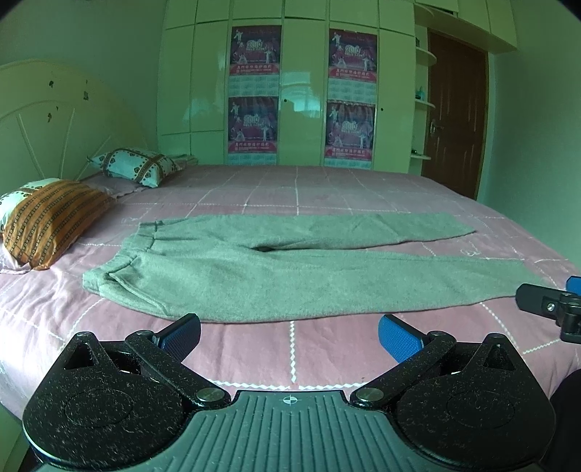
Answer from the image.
[INFO] the pink checked bedspread at pixel [326, 196] → the patterned pillow at pixel [138, 165] length: 31.2 inches
[INFO] the patterned pillow at pixel [138, 165] camera distance: 38.7 inches
[INFO] viewer distance to the pink checked bedspread at pixel [326, 196]: 35.5 inches
